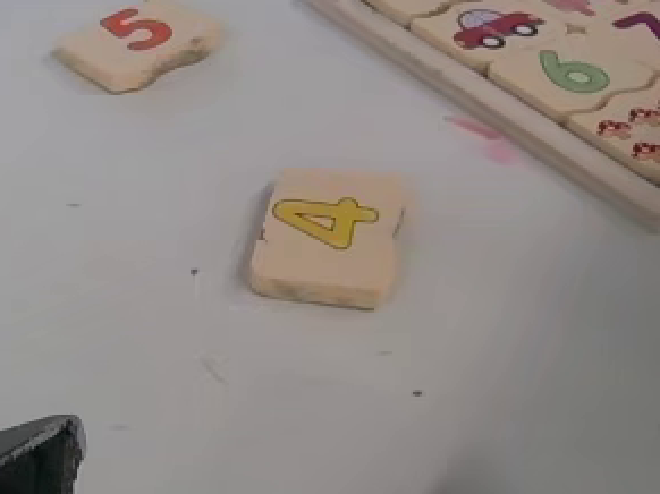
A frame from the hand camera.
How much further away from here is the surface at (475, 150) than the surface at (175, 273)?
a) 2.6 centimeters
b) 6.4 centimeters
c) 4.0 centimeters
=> c
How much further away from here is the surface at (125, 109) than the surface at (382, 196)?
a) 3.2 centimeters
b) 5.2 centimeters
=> a
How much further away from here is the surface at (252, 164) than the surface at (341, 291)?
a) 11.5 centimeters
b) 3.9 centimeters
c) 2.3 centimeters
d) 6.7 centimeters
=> b
